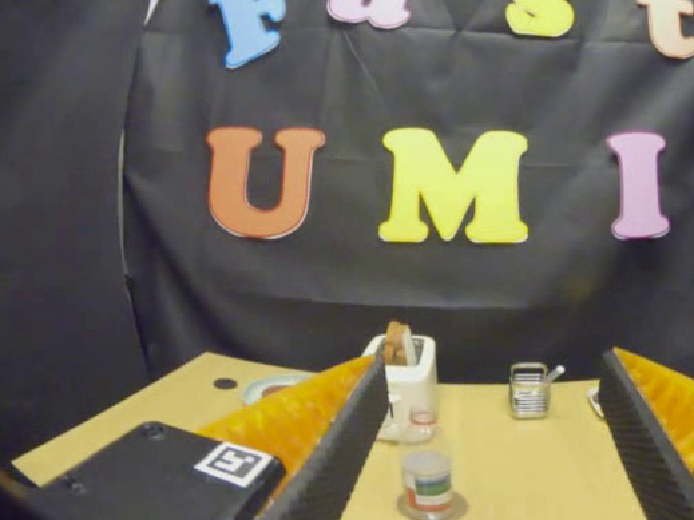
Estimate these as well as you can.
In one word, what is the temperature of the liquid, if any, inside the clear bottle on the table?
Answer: Unknown
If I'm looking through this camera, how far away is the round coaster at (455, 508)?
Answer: 49 centimetres
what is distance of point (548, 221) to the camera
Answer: 92 centimetres
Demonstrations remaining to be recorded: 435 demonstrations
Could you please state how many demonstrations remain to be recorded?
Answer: 435 demonstrations
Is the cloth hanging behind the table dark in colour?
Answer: Yes, it is dark.
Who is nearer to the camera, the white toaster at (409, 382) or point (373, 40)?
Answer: The white toaster at (409, 382)
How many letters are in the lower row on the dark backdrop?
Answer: There are three letters in the lower row.
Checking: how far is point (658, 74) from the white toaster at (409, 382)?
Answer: 104 centimetres
